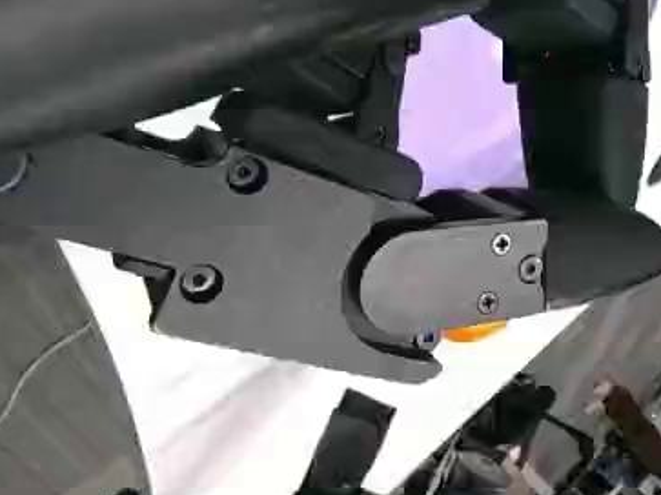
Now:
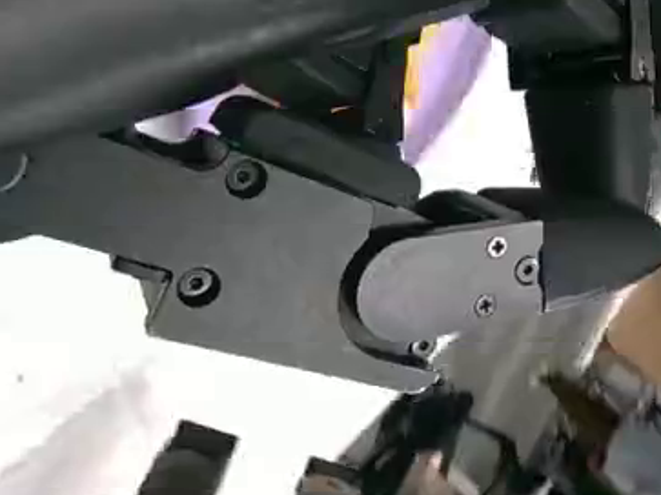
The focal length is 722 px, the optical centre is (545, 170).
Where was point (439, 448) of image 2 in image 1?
[517, 443]
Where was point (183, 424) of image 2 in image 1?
[348, 392]
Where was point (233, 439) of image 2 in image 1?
[391, 410]
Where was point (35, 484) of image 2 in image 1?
[202, 441]
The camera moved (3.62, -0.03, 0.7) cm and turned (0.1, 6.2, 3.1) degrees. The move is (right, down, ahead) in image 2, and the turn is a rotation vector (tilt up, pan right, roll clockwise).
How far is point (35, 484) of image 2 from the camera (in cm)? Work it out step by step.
Match in image 1: (202, 441)
Lens distortion: too large to triangulate
Depth by eye: about 34.1 cm
